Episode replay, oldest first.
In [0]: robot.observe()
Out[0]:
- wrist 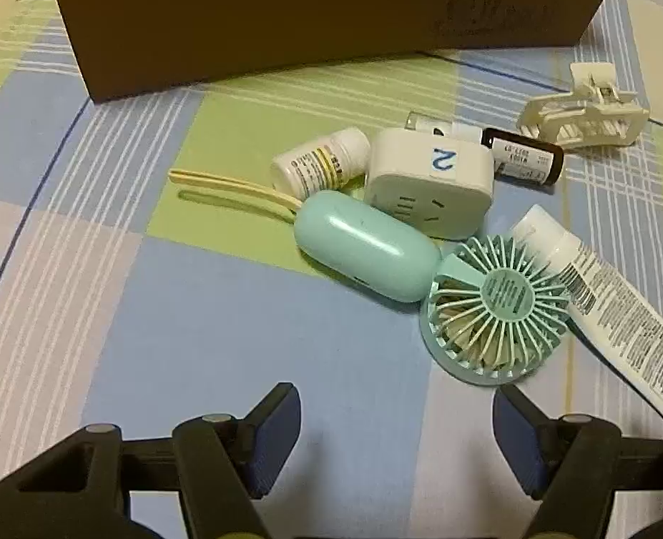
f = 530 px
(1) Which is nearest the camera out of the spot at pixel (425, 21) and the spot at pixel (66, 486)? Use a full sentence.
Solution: Comparing the spot at pixel (425, 21) and the spot at pixel (66, 486), the smaller distance from the camera belongs to the spot at pixel (66, 486).
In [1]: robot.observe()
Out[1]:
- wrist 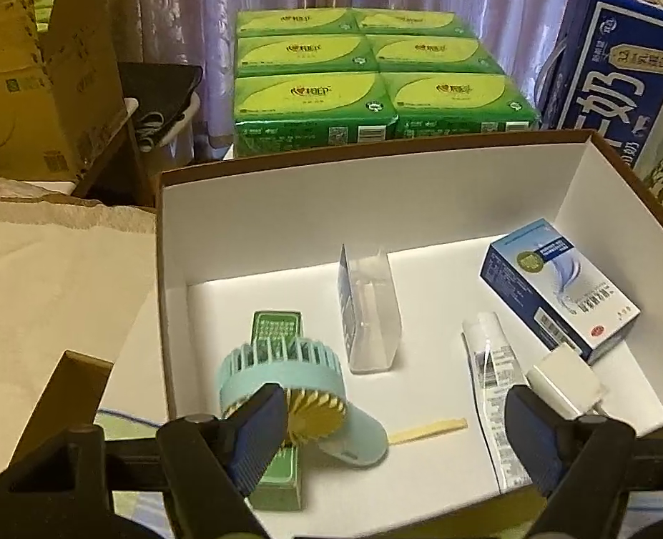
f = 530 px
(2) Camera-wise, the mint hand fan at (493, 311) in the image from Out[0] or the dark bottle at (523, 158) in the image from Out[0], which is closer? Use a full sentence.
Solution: In the comparison between the mint hand fan at (493, 311) in the image from Out[0] and the dark bottle at (523, 158) in the image from Out[0], the closer to the camera is the mint hand fan.
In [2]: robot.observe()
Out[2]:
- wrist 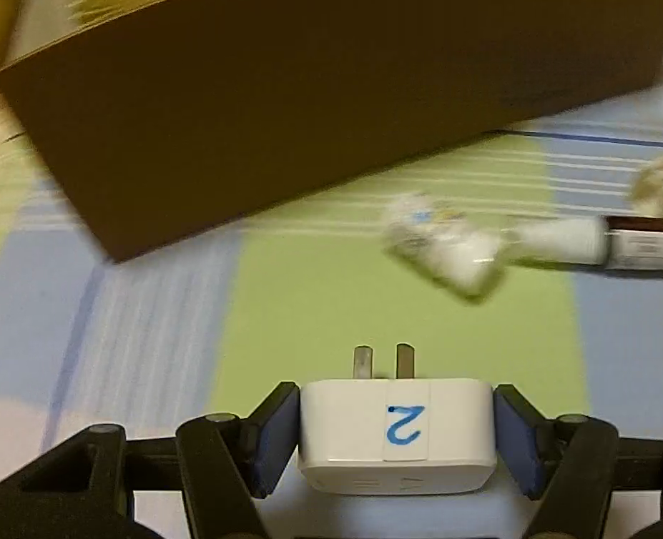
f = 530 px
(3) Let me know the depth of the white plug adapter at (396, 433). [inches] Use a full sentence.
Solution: The distance from the camera to the white plug adapter at (396, 433) is 5 inches.
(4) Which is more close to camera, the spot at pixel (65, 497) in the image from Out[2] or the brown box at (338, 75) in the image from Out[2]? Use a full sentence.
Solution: Between the brown box at (338, 75) in the image from Out[2] and the spot at pixel (65, 497) in the image from Out[2], the nearer to the camera turns out to be the spot at pixel (65, 497) in the image from Out[2].
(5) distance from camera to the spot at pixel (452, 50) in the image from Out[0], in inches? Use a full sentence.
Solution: The range from the camera to the spot at pixel (452, 50) in the image from Out[0] is 13 inches.
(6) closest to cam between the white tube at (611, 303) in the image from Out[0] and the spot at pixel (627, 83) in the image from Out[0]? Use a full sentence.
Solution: Between the white tube at (611, 303) in the image from Out[0] and the spot at pixel (627, 83) in the image from Out[0], the one closer to the camera is the white tube at (611, 303) in the image from Out[0].
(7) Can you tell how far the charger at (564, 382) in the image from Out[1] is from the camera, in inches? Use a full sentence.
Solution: From where the picture was taken, the charger at (564, 382) in the image from Out[1] is about 14 inches away.
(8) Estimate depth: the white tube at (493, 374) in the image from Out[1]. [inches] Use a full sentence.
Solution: The distance from the camera to the white tube at (493, 374) in the image from Out[1] is 14 inches.
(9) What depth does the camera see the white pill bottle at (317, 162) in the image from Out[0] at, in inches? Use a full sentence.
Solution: The distance from the camera to the white pill bottle at (317, 162) in the image from Out[0] is 10 inches.
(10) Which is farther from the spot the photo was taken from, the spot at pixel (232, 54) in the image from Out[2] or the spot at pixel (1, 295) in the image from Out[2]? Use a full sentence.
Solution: Depth comparison of the spot at pixel (232, 54) in the image from Out[2] and the spot at pixel (1, 295) in the image from Out[2]: the farther is the spot at pixel (1, 295) in the image from Out[2].
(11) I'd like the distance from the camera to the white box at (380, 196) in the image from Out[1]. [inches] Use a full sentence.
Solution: The camera is separated from the white box at (380, 196) in the image from Out[1] by 16 inches.
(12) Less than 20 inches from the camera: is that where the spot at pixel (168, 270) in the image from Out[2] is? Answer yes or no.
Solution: yes
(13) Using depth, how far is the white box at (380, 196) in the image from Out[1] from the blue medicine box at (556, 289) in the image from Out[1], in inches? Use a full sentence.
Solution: Going straight from the white box at (380, 196) in the image from Out[1] to the blue medicine box at (556, 289) in the image from Out[1] covers 6 inches.
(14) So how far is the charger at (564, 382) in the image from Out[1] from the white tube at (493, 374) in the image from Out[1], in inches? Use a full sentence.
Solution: Between the charger at (564, 382) in the image from Out[1] and the white tube at (493, 374) in the image from Out[1], the distance is 2 inches.
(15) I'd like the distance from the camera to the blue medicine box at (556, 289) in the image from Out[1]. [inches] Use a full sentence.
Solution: In camera coordinates, the blue medicine box at (556, 289) in the image from Out[1] has a depth of 15 inches.
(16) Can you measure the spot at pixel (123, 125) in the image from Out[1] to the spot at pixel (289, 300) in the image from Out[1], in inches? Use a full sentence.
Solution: The direct distance between the spot at pixel (123, 125) in the image from Out[1] and the spot at pixel (289, 300) in the image from Out[1] works out to 38 inches.
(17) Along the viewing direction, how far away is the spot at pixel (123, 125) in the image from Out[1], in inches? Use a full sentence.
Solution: The distance between the lens and the spot at pixel (123, 125) in the image from Out[1] is 46 inches.
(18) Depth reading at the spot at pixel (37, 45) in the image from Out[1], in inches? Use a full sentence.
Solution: The camera is separated from the spot at pixel (37, 45) in the image from Out[1] by 31 inches.
